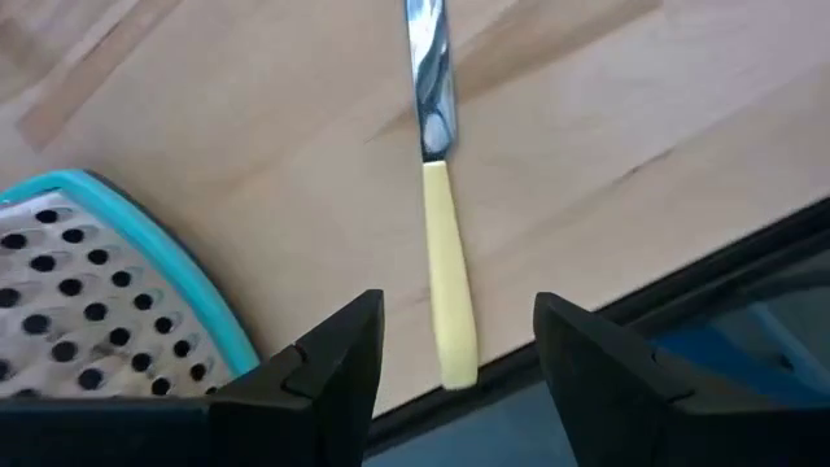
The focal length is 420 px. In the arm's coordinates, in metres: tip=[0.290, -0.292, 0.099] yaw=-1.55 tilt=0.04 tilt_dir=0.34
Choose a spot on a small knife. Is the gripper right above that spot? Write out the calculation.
Small knife: pixel (446, 260)
Spot straight below the gripper: (443, 225)
Offset right in the image ≈ 0.002 m
Offset up in the image ≈ -0.015 m
Image right, in the arm's axes = (cos(yaw), sin(yaw)) = (cos(-1.55), sin(-1.55)) = (0.021, -1.000)
Image up, in the arm's axes = (-sin(yaw), cos(yaw)) = (1.000, 0.021)
Move = offset right × image right + offset up × image up = 0.002 × (0.021, -1.000) + (-0.015) × (1.000, 0.021) = (-0.015, -0.002) m
Goal = tip + move = (0.290, -0.292) + (-0.015, -0.002) = (0.275, -0.294) m
Distance to move = √((-0.015)² + (-0.002)²) = 0.015 m
Lined up (within 0.02 m)? 0.015 < 0.02, so yes
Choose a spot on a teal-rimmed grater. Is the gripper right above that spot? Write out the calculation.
Teal-rimmed grater: pixel (90, 280)
Spot straight below the gripper: (443, 225)
Offset right in the image ≈ -0.139 m
Offset up in the image ≈ -0.013 m
Image right, in the arm's axes = (cos(yaw), sin(yaw)) = (cos(-1.55), sin(-1.55)) = (0.021, -1.000)
Image up, in the arm's axes = (-sin(yaw), cos(yaw)) = (1.000, 0.021)
Move = offset right × image right + offset up × image up = -0.139 × (0.021, -1.000) + (-0.013) × (1.000, 0.021) = (-0.016, 0.139) m
Goal = tip + move = (0.290, -0.292) + (-0.016, 0.139) = (0.274, -0.153) m
Distance to move = √((-0.016)² + 0.139²) = 0.140 m
Lined up (within 0.02 m)? 0.140 ≥ 0.02, so no
